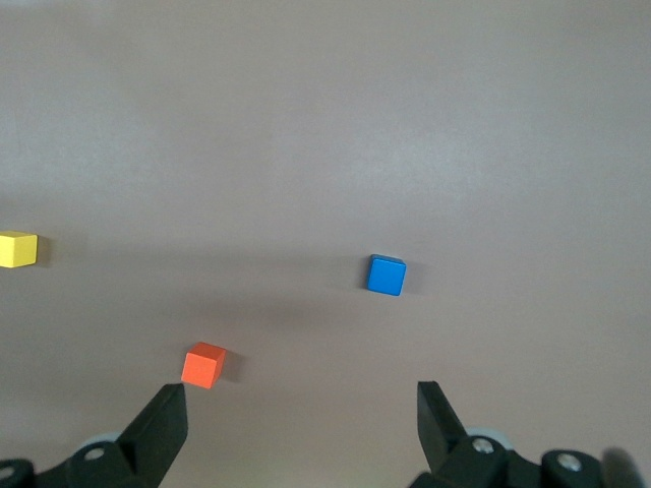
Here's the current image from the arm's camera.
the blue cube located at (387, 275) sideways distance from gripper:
Right by 0.10 m
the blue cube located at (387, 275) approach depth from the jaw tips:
0.42 m
